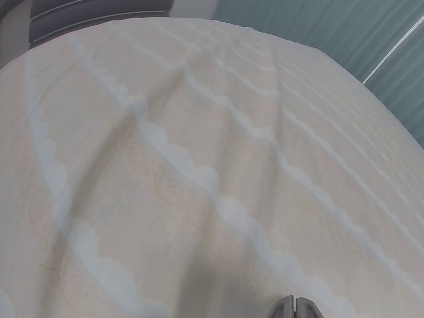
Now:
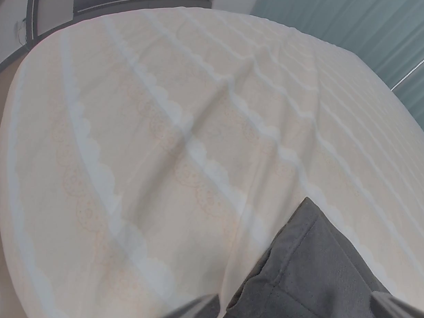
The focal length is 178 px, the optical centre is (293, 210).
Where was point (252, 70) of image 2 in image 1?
[181, 82]
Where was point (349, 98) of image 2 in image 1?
[320, 98]
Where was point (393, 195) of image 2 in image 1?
[390, 220]
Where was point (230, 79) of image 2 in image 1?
[143, 103]
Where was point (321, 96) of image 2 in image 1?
[284, 101]
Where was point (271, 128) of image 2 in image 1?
[201, 171]
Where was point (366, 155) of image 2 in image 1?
[351, 174]
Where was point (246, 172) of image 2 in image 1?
[160, 270]
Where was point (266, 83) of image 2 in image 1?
[200, 96]
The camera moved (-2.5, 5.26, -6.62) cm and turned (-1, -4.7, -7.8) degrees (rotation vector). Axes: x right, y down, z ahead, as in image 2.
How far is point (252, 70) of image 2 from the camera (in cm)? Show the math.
Same point in image 1: (181, 82)
Lens distortion: too large to triangulate
Depth: about 21.0 cm
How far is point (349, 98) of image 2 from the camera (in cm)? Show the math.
Same point in image 1: (320, 98)
Lens distortion: too large to triangulate
Depth: about 35.5 cm
